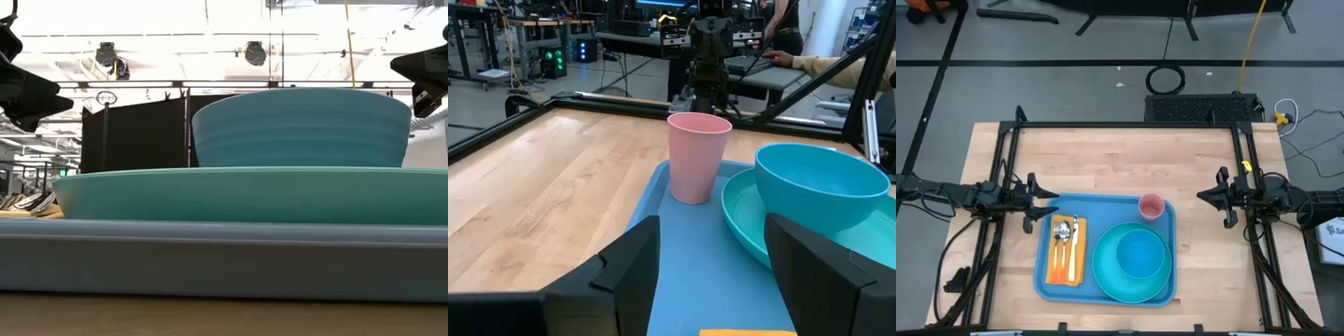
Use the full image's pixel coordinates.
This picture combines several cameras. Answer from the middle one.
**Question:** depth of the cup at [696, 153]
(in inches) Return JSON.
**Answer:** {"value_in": 15}

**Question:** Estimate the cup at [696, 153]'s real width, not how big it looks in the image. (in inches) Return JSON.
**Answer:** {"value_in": 3}

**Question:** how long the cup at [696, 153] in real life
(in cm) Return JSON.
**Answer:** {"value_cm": 13}

